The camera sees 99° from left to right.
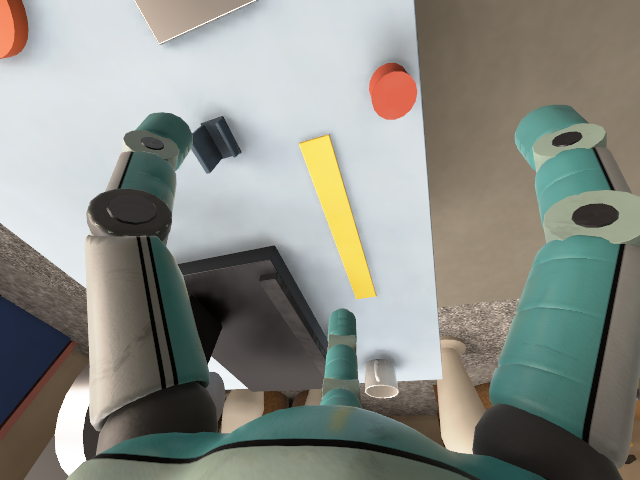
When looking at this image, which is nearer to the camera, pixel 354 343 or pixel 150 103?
pixel 354 343

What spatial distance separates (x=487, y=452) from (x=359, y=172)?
1.430 feet

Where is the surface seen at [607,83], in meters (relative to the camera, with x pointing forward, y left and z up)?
(0.991, -1.038, 0.565)

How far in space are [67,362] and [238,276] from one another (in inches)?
135.75

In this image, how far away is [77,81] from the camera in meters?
0.395

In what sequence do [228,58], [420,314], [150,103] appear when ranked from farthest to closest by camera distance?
[420,314] → [150,103] → [228,58]

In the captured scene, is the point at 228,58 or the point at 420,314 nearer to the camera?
the point at 228,58

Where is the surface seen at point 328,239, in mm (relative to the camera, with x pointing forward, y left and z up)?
(554, -17, 1)

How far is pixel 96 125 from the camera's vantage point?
17.16 inches

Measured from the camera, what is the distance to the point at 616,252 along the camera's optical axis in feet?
0.173

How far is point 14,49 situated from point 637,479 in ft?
14.873

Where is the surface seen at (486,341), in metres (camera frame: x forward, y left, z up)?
(2.150, -1.305, -0.795)

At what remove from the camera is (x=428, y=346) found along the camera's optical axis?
792 mm

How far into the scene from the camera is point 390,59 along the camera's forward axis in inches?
13.72

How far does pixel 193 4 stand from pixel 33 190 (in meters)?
0.493

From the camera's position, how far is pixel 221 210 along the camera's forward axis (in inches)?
20.76

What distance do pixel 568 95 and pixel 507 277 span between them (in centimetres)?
102.5

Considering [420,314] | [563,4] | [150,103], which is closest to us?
[150,103]

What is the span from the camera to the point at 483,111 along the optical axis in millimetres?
1082

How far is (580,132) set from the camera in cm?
7.9

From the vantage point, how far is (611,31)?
0.898m

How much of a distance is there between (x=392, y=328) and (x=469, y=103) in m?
0.920

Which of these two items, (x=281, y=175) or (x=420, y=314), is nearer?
(x=281, y=175)
